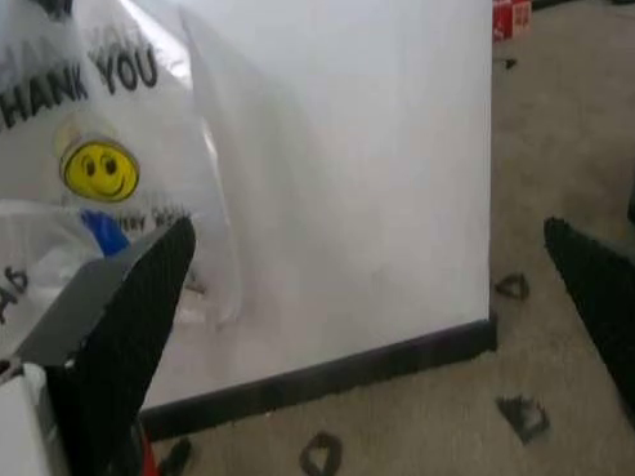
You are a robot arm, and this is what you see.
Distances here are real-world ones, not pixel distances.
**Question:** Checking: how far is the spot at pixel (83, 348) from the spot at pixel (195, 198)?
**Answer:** about 43.1 cm

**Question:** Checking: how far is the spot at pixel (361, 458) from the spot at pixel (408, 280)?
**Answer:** about 21.0 cm

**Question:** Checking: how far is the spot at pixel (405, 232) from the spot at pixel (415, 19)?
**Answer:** about 22.3 cm

